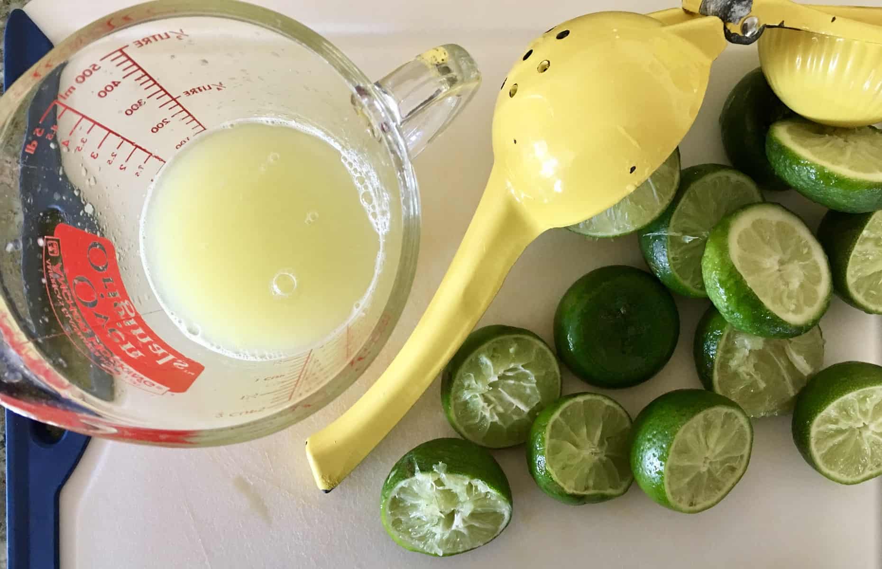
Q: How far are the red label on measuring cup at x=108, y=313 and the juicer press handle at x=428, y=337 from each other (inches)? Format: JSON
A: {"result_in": 4.3}
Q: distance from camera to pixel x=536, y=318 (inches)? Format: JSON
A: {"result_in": 14.8}
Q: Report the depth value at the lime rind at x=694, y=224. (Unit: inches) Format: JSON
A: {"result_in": 14.0}
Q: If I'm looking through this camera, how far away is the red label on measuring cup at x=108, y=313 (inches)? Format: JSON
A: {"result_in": 11.8}
